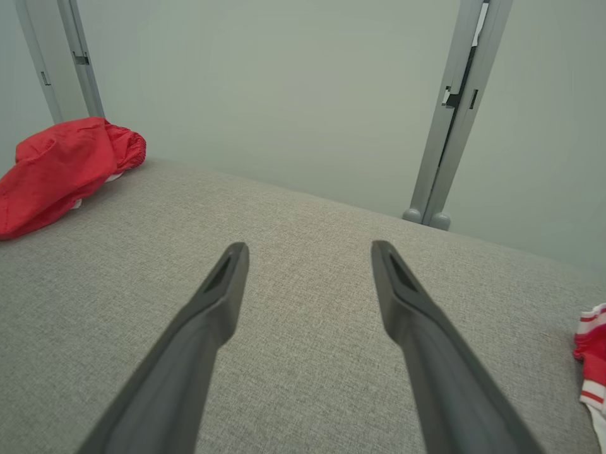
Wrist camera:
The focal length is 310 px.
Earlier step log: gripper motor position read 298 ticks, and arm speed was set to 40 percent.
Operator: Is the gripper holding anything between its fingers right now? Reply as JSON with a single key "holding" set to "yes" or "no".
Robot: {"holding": "no"}
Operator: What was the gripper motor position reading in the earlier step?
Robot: The gripper motor position read 298 ticks.
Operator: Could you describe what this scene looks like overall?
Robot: Two dark gripper fingers reach over a flat, speckled grey-beige surface with pale panels standing behind it. A crumpled bundle of red fabric lies at the left, and a piece of red and white fabric is partly visible at the right edge. Grey metal posts stand between the panels.
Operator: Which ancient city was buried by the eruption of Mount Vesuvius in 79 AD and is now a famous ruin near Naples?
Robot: Pompeii
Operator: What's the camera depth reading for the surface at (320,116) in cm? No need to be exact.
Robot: 66 centimetres
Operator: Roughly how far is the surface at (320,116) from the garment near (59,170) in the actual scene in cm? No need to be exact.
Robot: 48 centimetres
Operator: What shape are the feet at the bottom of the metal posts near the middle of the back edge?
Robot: They are rounded, like small domes.
